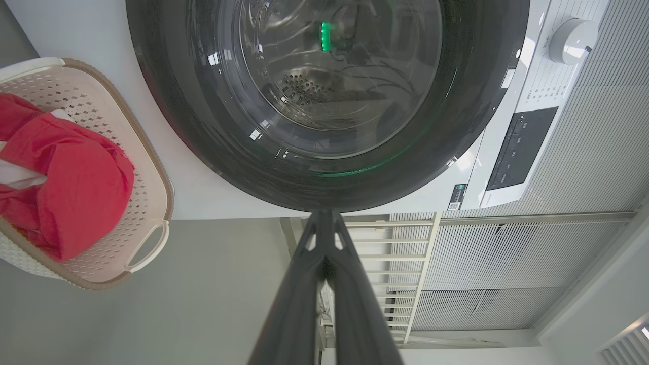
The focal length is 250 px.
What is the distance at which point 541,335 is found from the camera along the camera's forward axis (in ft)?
7.592

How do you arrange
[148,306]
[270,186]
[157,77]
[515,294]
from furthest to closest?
[515,294] → [148,306] → [270,186] → [157,77]

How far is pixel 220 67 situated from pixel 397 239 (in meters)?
1.646

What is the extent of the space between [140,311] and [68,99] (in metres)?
0.514

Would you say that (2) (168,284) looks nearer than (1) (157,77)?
No

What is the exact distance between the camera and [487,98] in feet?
1.151

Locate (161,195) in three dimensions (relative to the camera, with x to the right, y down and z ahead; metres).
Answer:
(-0.326, -0.002, 0.487)

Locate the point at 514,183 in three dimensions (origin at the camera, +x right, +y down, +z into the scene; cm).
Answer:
(38.2, -2.6, 48.7)

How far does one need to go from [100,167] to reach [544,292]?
3130 mm

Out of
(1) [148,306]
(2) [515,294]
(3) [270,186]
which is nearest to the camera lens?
(3) [270,186]

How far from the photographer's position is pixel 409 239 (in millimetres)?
1764

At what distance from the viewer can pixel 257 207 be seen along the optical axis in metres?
0.511

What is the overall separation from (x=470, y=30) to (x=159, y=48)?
1.355 ft

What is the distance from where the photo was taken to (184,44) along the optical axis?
1.059ft

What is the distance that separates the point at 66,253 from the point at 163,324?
1.491 feet

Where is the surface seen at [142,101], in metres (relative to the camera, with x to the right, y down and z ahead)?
(-0.298, -0.155, 0.393)

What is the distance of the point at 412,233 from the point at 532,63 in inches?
58.50

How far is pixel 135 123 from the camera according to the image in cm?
40.8

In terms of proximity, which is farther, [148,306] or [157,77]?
[148,306]

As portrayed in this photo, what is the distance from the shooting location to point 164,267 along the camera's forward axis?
2.269ft

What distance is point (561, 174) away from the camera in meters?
1.537

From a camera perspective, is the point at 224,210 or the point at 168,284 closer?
the point at 224,210

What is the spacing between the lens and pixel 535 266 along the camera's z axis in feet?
6.623
